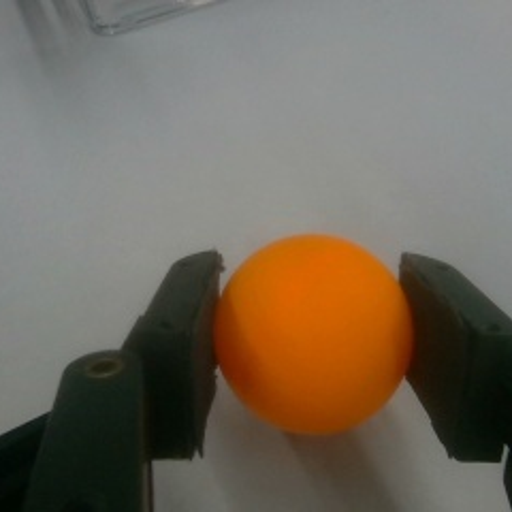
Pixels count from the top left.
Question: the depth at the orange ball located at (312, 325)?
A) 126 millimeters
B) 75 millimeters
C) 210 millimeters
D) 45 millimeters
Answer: B

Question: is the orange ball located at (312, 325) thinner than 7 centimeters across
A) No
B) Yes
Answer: B

